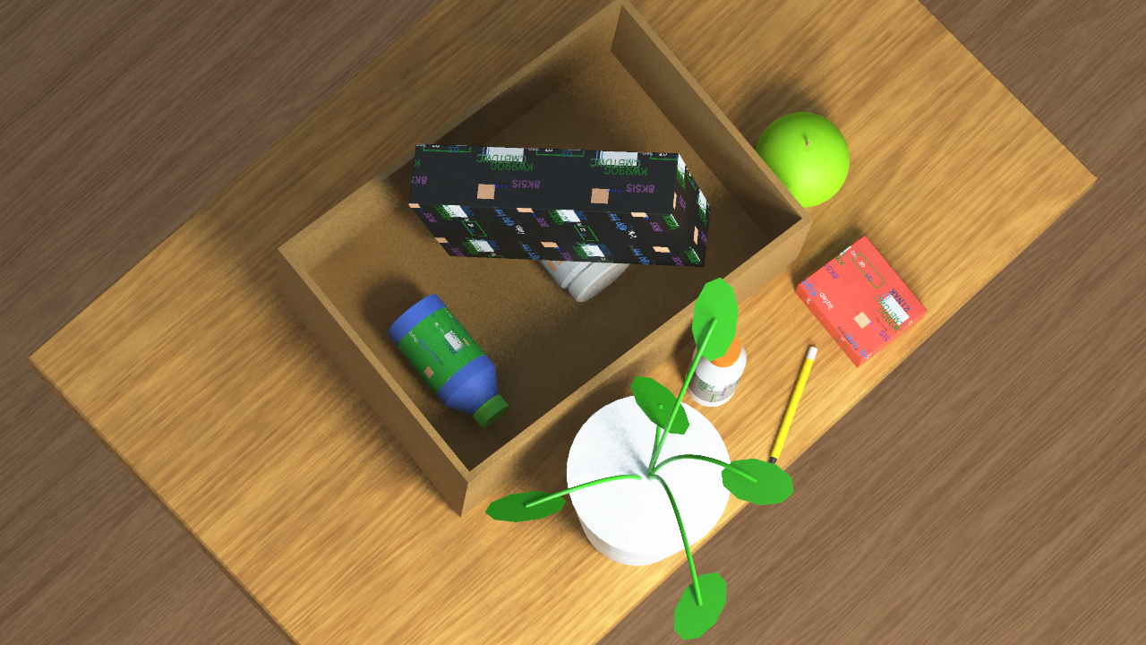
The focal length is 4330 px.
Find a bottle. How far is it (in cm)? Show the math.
Position in the image: (717, 375)
Edge pixels: (698, 361), (738, 378)
Apparent size = √((738 - 698)² + (378 - 361)²) = 43 px
Real size ≈ 3.8 cm
Distance from the camera = focal length · real size / apparent size = 4330 · 3.8 / 43 = 382.7 cm
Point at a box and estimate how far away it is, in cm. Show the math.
Position in the image: (860, 301)
Edge pixels: (828, 261), (893, 340)
Apparent size = √((893 - 828)² + (340 - 261)²) = 102 px
Real size ≈ 8.9 cm
Distance from the camera = focal length · real size / apparent size = 4330 · 8.9 / 102 = 377.8 cm
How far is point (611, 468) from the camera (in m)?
3.64
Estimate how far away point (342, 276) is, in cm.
379.5
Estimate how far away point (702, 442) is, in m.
3.65
